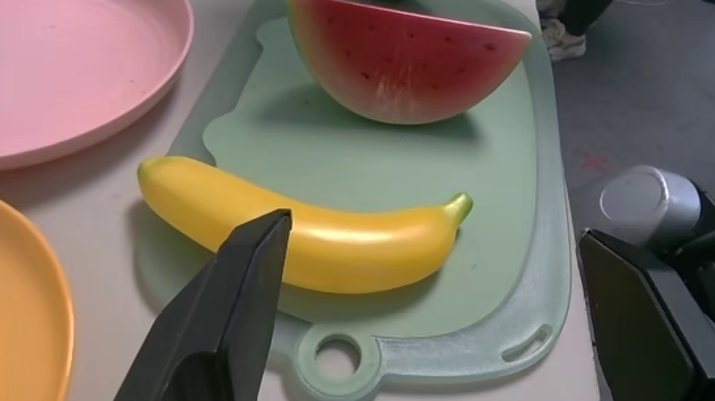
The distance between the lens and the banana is 214 millimetres.
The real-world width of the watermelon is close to 62 millimetres.
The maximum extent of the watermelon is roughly 110 millimetres.
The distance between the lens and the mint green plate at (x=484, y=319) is 242 millimetres.
